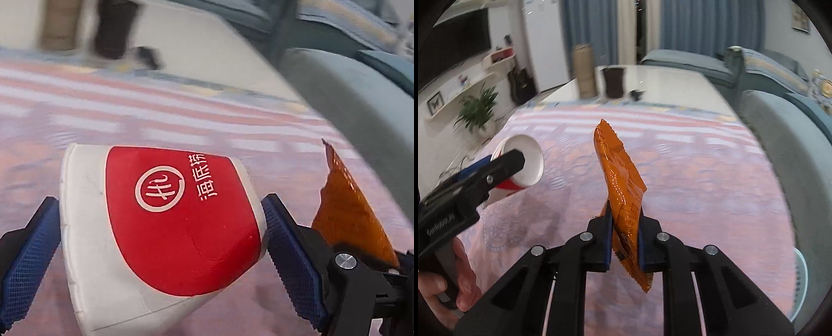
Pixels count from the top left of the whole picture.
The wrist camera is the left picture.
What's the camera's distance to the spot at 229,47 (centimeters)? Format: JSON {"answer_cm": 71.5}
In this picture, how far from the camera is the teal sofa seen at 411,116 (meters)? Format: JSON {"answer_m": 0.775}
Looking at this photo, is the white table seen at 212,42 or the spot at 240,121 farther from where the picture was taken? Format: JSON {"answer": "white table seen at 212,42"}
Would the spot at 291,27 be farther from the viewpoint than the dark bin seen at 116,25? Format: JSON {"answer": true}
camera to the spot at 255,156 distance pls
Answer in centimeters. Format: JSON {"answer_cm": 36.2}
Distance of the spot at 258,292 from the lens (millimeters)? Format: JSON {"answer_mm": 222}
